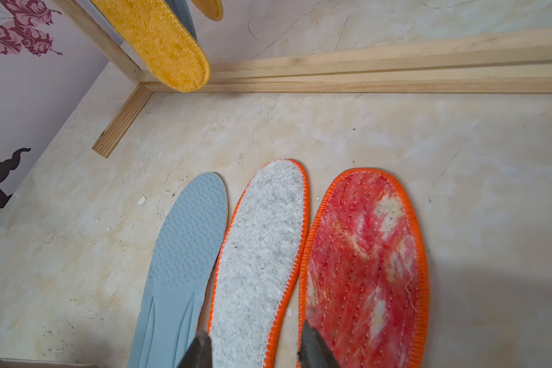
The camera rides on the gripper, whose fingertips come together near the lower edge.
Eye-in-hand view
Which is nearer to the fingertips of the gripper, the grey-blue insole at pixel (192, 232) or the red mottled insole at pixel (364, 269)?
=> The red mottled insole
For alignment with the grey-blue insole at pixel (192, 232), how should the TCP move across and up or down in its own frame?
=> Left: 6.3 cm, down: 6.7 cm
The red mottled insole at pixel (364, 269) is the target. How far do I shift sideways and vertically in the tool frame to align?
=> Right: 6.8 cm, down: 3.3 cm
